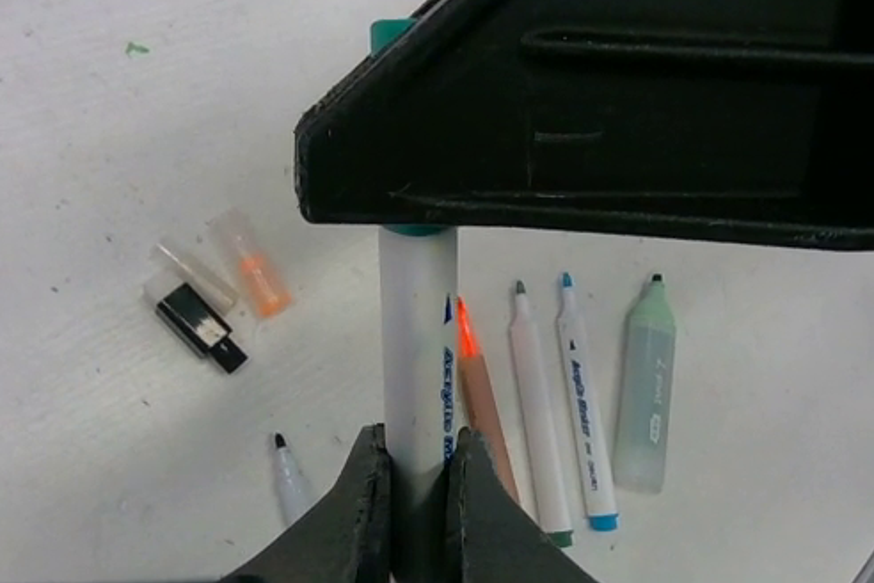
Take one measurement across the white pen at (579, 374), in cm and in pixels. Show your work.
Real size ≈ 11.2 cm
Edge pixels: (564, 274), (604, 531)
Apparent size = √((604 − 564)² + (531 − 274)²) = 260 px
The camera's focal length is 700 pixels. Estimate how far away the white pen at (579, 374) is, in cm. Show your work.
Distance from the camera = focal length × real size / apparent size = 700 × 11.2 / 260 = 30.2 cm
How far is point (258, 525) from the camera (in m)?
0.24
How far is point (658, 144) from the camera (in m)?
0.09
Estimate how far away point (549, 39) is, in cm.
8.9
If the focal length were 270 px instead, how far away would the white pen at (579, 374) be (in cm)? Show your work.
Distance from the camera = focal length × real size / apparent size = 270 × 11.2 / 260 = 11.6 cm
